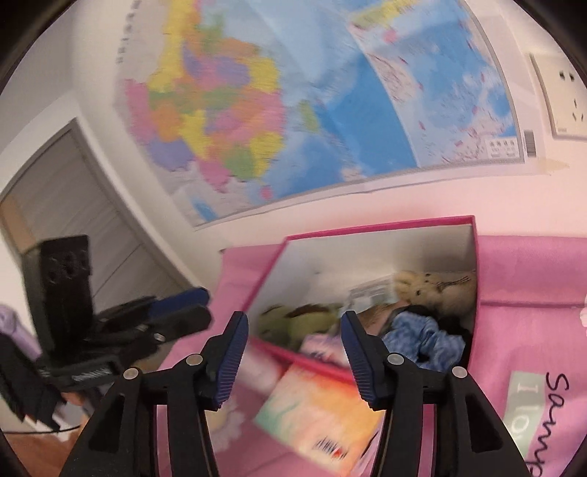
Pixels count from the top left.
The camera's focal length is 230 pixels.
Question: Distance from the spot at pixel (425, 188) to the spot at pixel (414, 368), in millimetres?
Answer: 233 mm

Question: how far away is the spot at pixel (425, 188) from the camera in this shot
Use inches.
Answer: 9.0 in

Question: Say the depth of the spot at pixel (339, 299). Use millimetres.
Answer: 342 mm

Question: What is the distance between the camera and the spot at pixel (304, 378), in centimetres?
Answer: 21.9 cm

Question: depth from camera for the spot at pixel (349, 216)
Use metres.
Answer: 0.340 m

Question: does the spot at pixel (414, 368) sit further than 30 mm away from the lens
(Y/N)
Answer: Y

